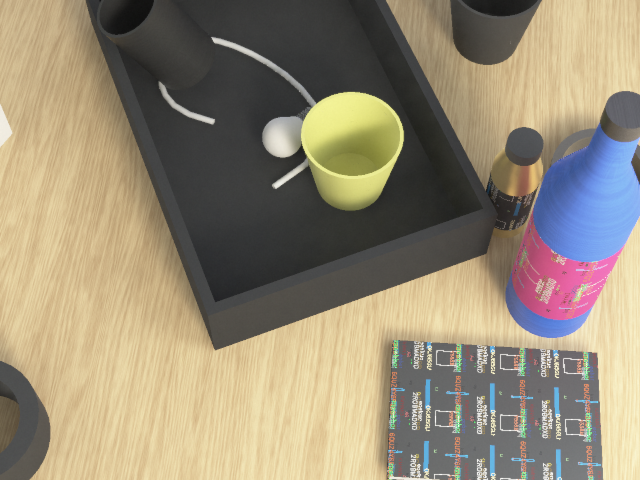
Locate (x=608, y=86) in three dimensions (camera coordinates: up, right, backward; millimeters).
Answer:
(150, 282, -1153)

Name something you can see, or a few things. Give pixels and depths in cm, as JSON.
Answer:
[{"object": "bottle", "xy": [578, 226], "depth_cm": 86.1}, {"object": "book", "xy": [493, 413], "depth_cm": 98.4}]

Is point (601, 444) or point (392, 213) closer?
point (601, 444)

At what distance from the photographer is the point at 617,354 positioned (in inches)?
40.31

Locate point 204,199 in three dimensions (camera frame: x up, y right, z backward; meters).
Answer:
(0.037, -0.107, -1.089)

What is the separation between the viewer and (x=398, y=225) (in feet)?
3.536

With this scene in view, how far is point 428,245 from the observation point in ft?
3.290

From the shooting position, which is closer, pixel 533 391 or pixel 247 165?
pixel 533 391

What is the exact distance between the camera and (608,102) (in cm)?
78.3

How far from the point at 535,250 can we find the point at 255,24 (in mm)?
413

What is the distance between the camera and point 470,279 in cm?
105.6

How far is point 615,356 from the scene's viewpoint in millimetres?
1023

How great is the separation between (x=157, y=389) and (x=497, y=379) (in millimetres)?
289

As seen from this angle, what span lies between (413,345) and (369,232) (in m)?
0.121

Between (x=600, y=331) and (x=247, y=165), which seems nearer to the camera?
(x=600, y=331)

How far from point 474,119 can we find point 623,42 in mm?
180

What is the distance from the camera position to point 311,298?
1.006 meters

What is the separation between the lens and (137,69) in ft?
3.793
